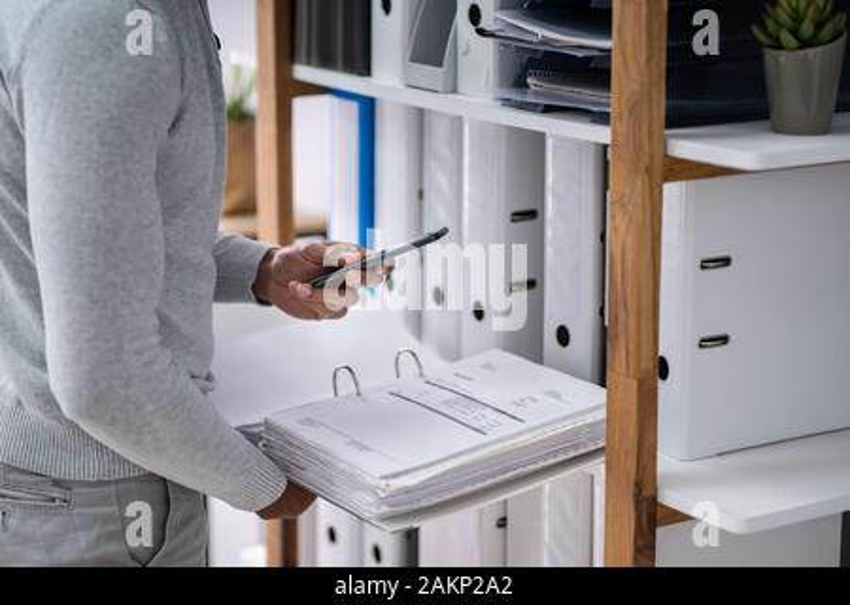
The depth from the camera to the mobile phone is 2.37m.
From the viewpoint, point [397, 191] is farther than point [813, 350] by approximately 0.49m.
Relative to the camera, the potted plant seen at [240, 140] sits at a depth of 4.09m.
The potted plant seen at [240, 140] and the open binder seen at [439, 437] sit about 1.87m from each other.
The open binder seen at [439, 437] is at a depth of 2.31m.
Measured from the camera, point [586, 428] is 2.35m away.
